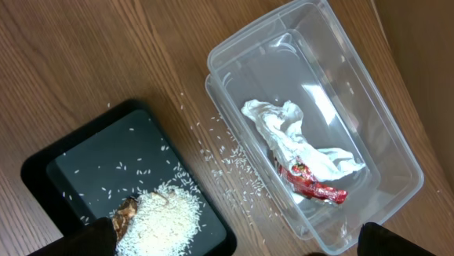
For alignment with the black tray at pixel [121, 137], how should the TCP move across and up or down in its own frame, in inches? left by 6.9, then down by 3.5
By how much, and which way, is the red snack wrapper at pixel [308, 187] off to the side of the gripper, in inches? right by 4.3
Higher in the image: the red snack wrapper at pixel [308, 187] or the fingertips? the red snack wrapper at pixel [308, 187]
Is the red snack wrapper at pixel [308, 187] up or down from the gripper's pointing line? down
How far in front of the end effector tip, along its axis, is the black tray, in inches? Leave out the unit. 10.9
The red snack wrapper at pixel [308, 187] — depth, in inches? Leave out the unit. 15.8
